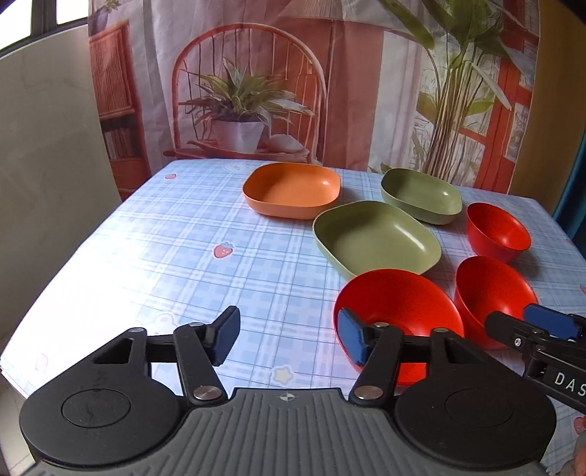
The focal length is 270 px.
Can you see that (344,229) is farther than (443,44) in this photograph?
No

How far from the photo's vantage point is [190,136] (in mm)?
698

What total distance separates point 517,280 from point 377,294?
0.188 m

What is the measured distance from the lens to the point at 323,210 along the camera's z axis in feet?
1.231

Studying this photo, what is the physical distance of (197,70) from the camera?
1.844 feet

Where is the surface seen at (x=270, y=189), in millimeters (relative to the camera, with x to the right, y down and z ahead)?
(-30, -99, 468)

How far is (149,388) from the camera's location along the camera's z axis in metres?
0.057

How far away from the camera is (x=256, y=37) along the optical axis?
48.7cm

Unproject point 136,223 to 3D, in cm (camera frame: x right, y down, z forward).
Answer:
(-24.9, -3.8, 40.1)

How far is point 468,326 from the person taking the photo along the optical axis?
0.214 m

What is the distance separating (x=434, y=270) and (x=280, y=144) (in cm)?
49.1

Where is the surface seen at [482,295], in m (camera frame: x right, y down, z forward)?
(0.240, 0.060, 0.272)

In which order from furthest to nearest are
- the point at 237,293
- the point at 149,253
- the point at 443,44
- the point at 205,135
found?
the point at 205,135, the point at 443,44, the point at 149,253, the point at 237,293

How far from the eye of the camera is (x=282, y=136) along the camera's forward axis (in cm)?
64.4

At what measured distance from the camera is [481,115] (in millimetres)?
470

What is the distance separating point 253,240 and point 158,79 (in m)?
0.599

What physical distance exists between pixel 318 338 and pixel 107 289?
0.875 ft

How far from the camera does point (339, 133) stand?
61.6cm

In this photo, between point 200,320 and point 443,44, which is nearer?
point 200,320

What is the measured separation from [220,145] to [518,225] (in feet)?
2.328

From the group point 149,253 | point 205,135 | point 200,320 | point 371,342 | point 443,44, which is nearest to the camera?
point 371,342

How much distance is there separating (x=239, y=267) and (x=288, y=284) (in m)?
0.065

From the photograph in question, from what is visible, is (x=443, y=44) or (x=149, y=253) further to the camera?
(x=443, y=44)
